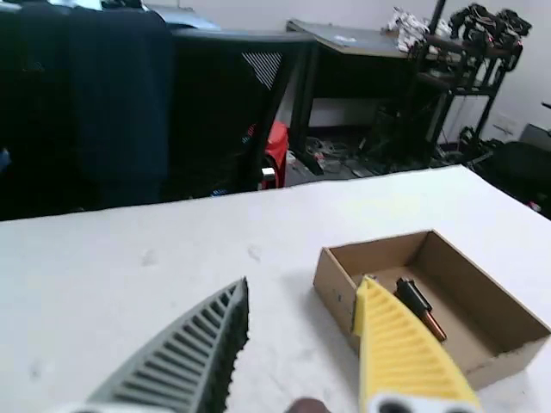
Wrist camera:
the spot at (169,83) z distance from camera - 18.8 inches
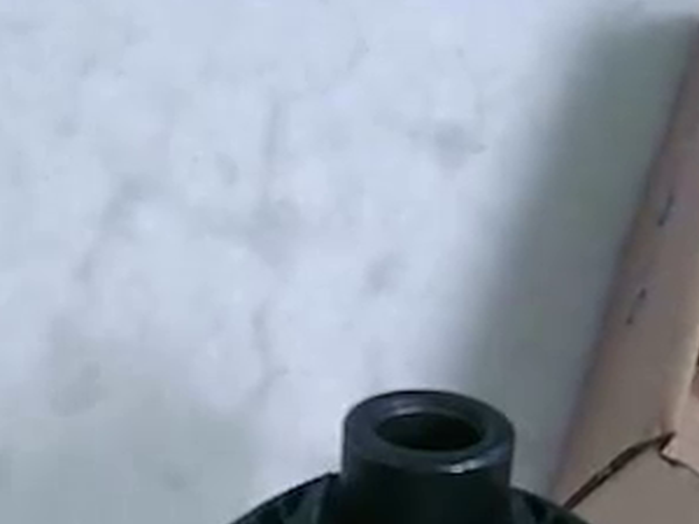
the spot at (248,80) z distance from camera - 9.0 inches
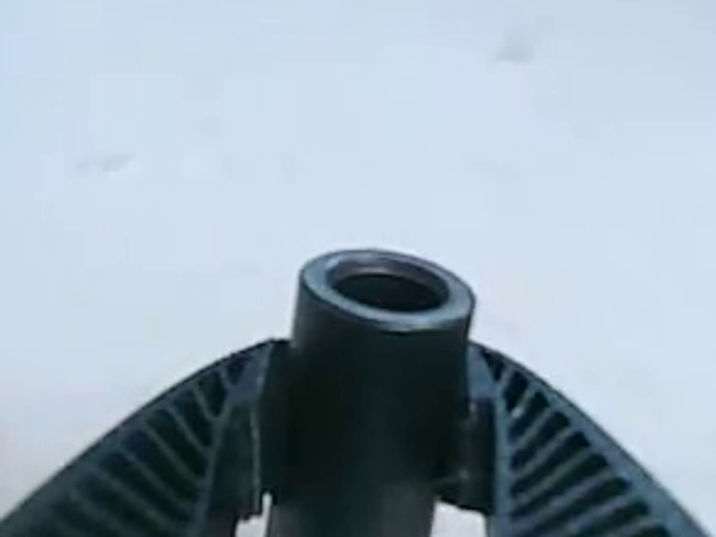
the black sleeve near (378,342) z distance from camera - 4.8 inches
